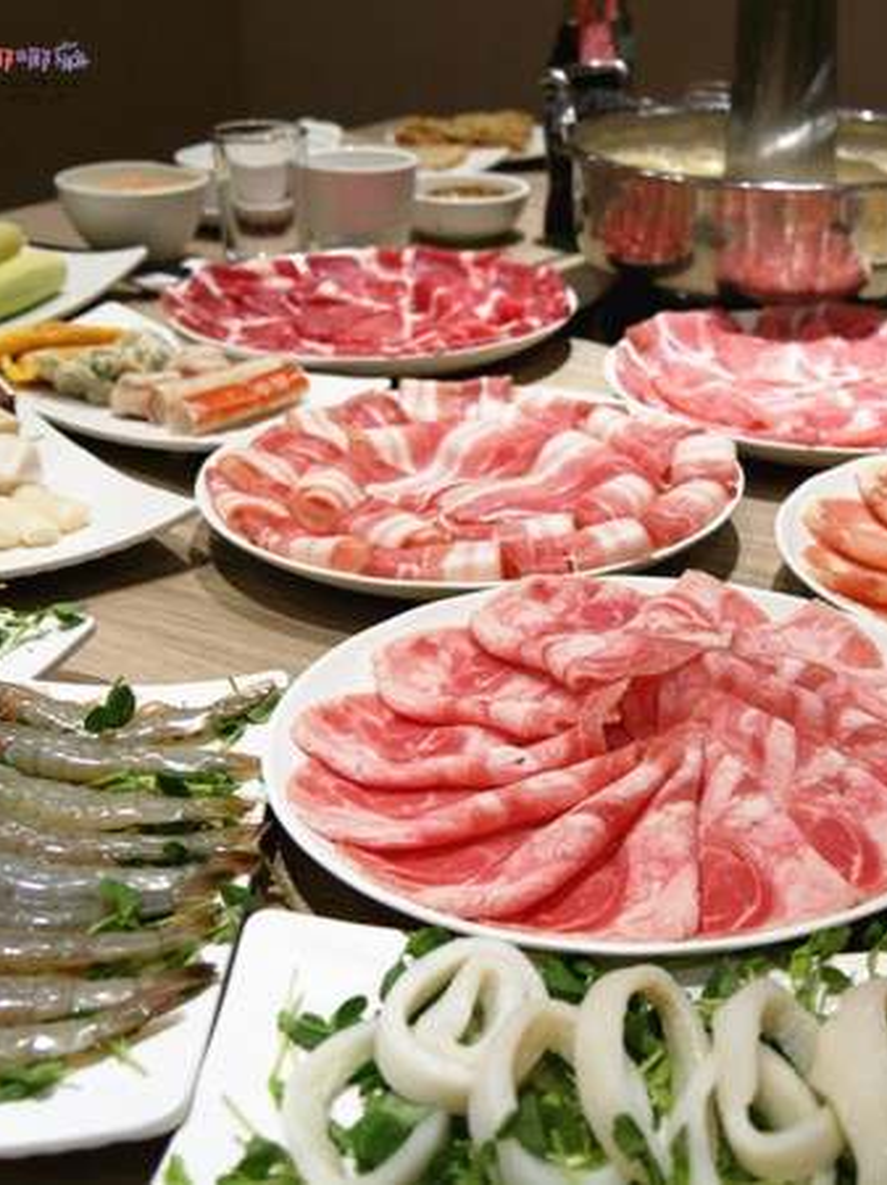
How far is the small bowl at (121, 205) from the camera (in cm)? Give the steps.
Edge pixels: (53, 182), (202, 215)
Real size ~ 11.1 cm
Size in pixels = sqrt((202 - 53)**2 + (215 - 182)**2) = 153 px
Focal length ~ 1730 px
Distance from the camera = focal length * real size / size in pixels = 1730 * 11.1 / 153 = 125.5 cm
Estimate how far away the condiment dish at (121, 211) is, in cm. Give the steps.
Edge pixels: (53, 183), (201, 216)
Real size ~ 11.0 cm
Size in pixels = sqrt((201 - 53)**2 + (216 - 183)**2) = 152 px
Distance from the camera = focal length * real size / size in pixels = 1730 * 11.0 / 152 = 125.2 cm
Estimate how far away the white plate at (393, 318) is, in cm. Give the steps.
Edge pixels: (162, 310), (578, 310)
Real size ~ 25.6 cm
Size in pixels = 578 - 162 = 416 px
Distance from the camera = focal length * real size / size in pixels = 1730 * 25.6 / 416 = 106.5 cm
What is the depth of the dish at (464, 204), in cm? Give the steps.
Edge pixels: (413, 205), (526, 205)
Real size ~ 8.8 cm
Size in pixels = 526 - 413 = 113 px
Distance from the camera = focal length * real size / size in pixels = 1730 * 8.8 / 113 = 134.7 cm
